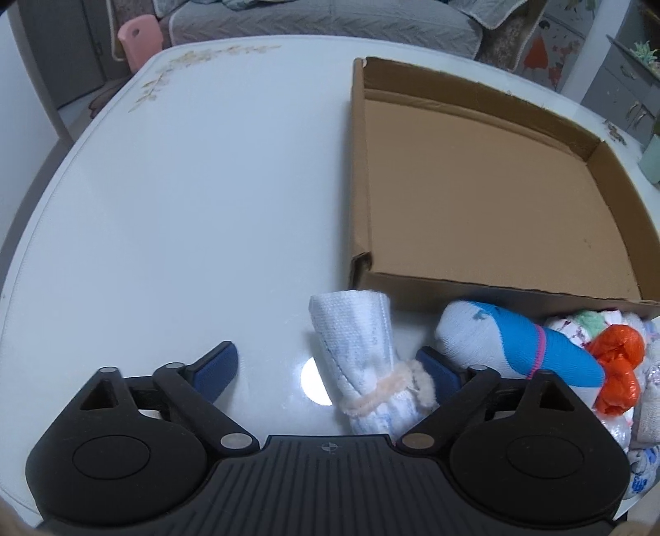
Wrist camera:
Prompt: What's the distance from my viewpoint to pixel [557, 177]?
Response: ~24.8 cm

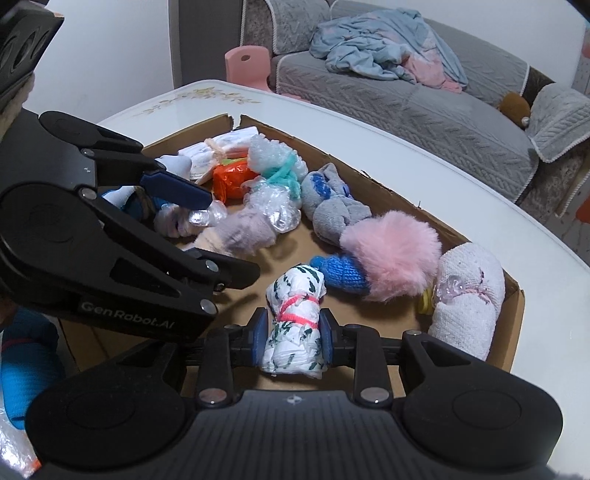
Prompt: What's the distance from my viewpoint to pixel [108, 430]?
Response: ~3.8 cm

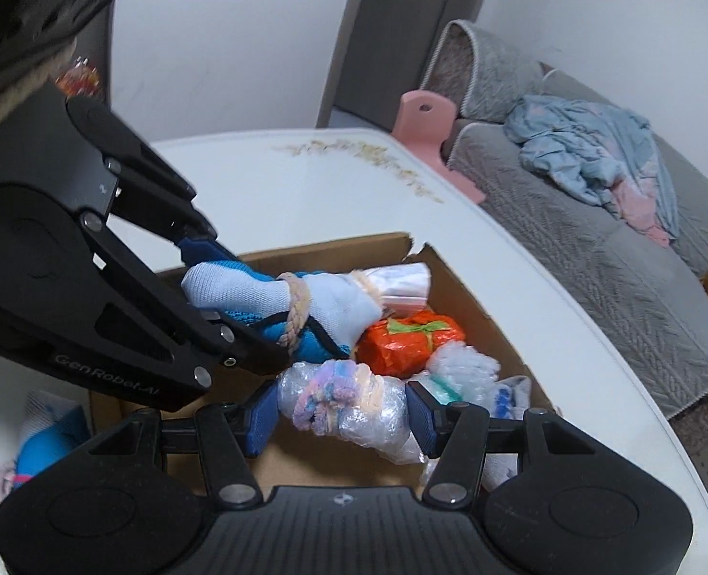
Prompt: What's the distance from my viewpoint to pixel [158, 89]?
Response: ~89.0 cm

